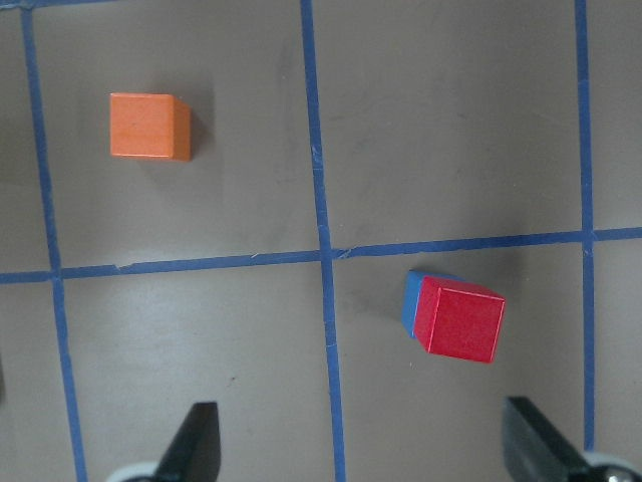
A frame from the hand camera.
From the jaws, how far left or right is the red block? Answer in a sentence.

The left/right gap between the gripper fingers and the red block measures 83 mm right.

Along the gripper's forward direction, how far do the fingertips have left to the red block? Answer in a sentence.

Depth-wise, along the approach, the red block lies in front of the fingers by 168 mm.

